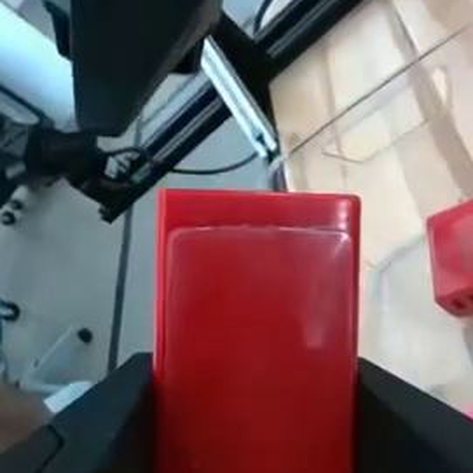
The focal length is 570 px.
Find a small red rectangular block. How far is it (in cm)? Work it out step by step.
Location: (255, 356)
Opposite edges: (154, 372), (354, 377)
Span in pixels = sqrt((354 - 154)^2 + (377 - 372)^2) = 200 px
Actual span ≈ 3.4 cm
Distance = focal length * actual span / span in pixels = 570 * 3.4 / 200 = 9.7 cm
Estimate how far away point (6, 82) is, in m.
4.379
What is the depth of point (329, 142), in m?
0.484
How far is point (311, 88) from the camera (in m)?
0.543
